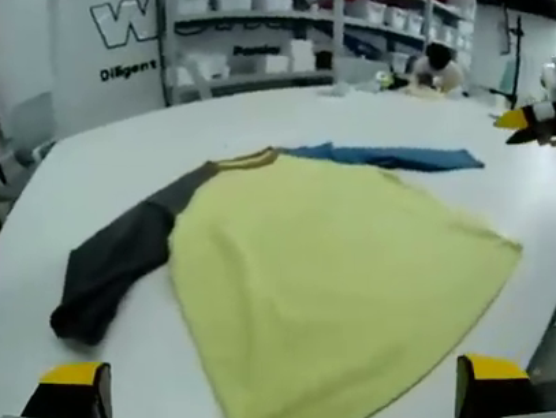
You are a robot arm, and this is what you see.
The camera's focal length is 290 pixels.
(1) Is the broad white tabletop @ (x=291, y=108) more distant from the camera than 500 millimetres?
Solution: yes
(2) Give me the depth of the spot at (x=183, y=206).
Solution: 365 millimetres
(3) the depth at the spot at (x=514, y=333)?
Solution: 182 millimetres
(4) Give me the depth of the spot at (x=381, y=168).
Solution: 447 millimetres
(5) Say whether the spot at (x=164, y=93) sits closer to the lens than the spot at (x=527, y=193) does.
Solution: no
